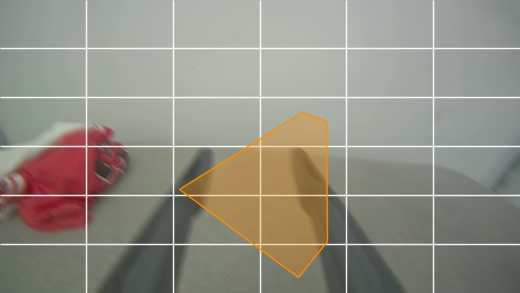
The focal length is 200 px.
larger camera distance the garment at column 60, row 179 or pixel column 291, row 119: pixel column 291, row 119
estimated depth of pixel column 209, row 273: 21 cm
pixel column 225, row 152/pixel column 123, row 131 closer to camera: pixel column 225, row 152
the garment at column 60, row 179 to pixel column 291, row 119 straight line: 54 cm
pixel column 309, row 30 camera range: 52 cm
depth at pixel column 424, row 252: 27 cm
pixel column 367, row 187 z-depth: 39 cm
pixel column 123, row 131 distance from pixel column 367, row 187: 67 cm
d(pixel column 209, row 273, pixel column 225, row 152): 27 cm
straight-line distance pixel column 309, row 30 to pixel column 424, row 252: 52 cm
